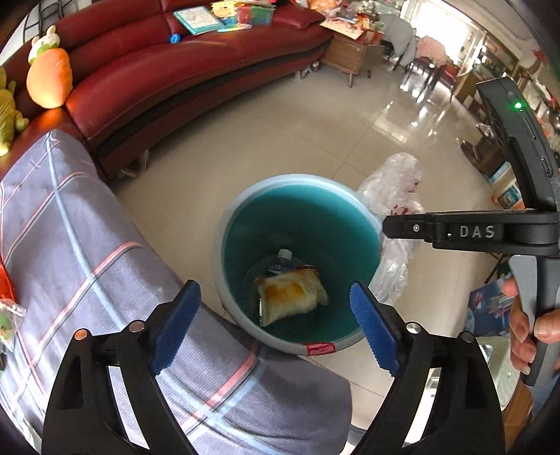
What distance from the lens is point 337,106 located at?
121.4 cm

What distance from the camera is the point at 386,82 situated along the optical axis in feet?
5.87

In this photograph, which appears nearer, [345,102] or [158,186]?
[158,186]

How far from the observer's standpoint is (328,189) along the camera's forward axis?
29.6 cm

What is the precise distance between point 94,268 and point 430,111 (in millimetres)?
2772

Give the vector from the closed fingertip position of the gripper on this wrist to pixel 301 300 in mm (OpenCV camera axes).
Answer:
(47, 87, 217)

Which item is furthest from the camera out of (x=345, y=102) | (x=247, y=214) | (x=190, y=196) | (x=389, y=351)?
(x=345, y=102)

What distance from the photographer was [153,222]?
0.69 metres

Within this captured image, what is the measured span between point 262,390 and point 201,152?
0.92 meters

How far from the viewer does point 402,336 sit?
63 millimetres

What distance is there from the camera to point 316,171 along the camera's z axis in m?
0.89

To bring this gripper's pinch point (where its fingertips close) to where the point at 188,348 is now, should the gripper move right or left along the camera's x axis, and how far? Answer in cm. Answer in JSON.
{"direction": "left", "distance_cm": 6.1}

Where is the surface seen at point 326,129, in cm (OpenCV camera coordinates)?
(28.4, -53.2, 105.8)

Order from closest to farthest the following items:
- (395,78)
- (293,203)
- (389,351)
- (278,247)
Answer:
1. (389,351)
2. (293,203)
3. (278,247)
4. (395,78)

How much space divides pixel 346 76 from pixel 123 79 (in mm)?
1872

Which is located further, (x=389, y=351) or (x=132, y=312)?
(x=132, y=312)

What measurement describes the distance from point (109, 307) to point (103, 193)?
167 mm

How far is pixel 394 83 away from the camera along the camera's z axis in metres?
1.84

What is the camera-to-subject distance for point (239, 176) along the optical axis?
2.715 feet

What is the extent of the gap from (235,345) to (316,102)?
4.663ft

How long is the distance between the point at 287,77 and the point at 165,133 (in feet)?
3.63

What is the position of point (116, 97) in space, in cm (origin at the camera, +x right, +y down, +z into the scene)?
(-49.5, -41.0, 44.9)

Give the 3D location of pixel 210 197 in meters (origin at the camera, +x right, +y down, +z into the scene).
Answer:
(-0.232, -0.110, 0.768)

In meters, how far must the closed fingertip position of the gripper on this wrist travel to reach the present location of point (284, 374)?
0.09

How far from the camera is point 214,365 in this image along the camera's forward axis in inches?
5.01

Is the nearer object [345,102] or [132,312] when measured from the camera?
[132,312]

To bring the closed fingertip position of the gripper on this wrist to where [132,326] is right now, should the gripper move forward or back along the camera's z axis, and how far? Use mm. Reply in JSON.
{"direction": "back", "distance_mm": 67}
